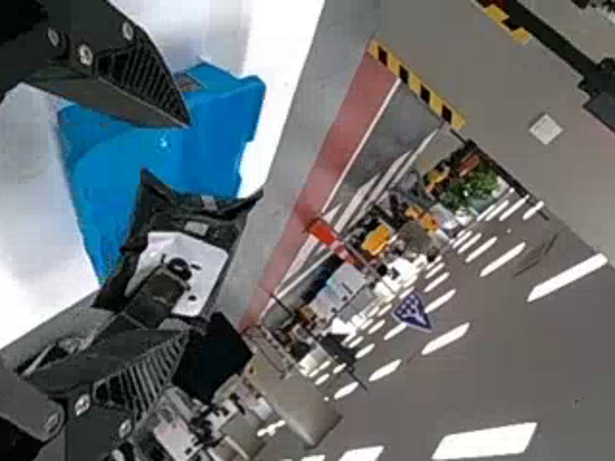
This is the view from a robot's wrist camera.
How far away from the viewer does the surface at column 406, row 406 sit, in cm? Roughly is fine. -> 506 cm
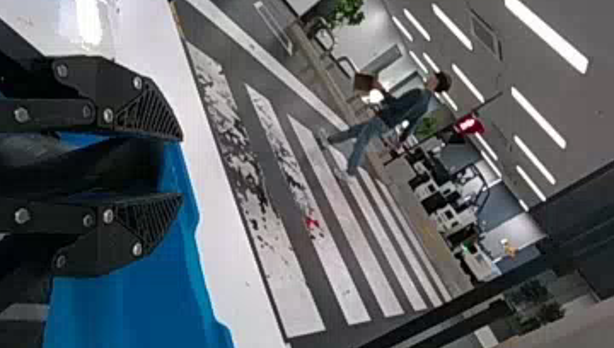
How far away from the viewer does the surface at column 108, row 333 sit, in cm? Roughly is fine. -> 26 cm
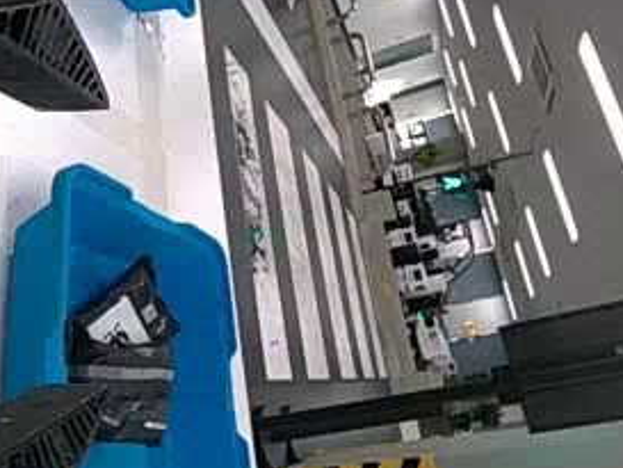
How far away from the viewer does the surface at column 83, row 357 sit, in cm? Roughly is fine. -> 32 cm
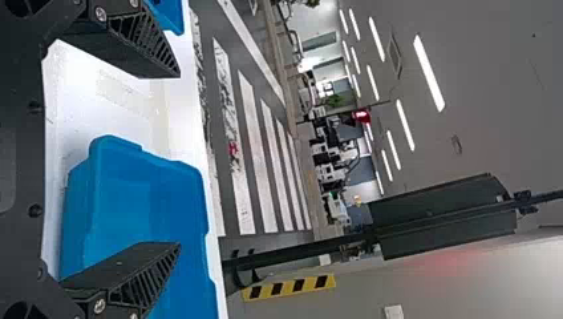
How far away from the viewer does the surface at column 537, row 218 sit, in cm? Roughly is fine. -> 268 cm
